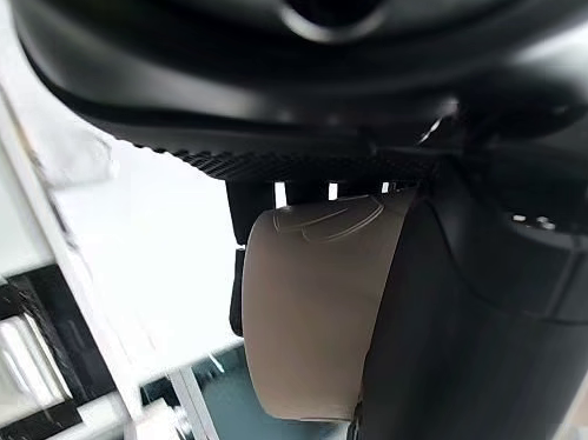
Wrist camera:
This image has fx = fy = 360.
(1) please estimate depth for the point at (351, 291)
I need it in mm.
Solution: The estimated depth of the point at (351, 291) from the camera is 90 mm.
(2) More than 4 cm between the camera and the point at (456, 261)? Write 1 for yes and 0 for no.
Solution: 1
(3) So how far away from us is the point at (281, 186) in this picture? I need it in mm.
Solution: The point at (281, 186) lies at roughly 110 mm from the camera.
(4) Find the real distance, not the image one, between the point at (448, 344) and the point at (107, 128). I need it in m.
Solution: The point at (107, 128) lies at a distance from the point at (448, 344) of about 0.075 m.
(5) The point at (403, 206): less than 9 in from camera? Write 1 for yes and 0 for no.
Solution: 1
